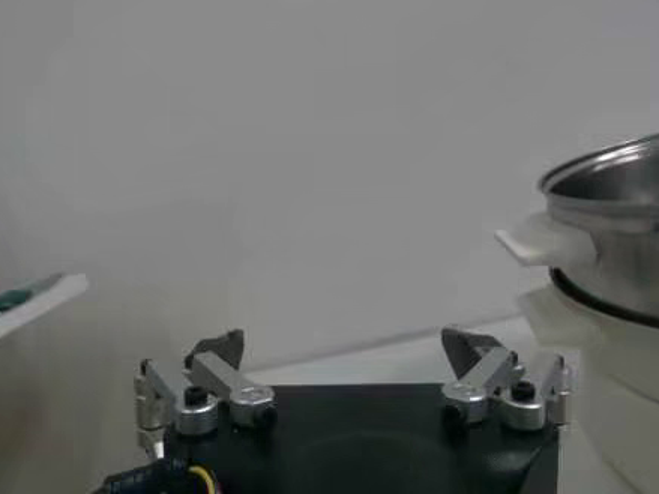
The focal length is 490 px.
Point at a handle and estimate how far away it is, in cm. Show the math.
Position in the image: (542, 240)
Edges: (497, 240), (592, 240)
Apparent size = 592 − 497 = 95 px
Physical size ≈ 6.5 cm
Depth = focal length × physical size / apparent size = 490 × 6.5 / 95 = 33.5 cm
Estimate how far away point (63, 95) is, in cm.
68.2
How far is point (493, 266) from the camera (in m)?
0.665
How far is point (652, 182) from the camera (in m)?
0.441
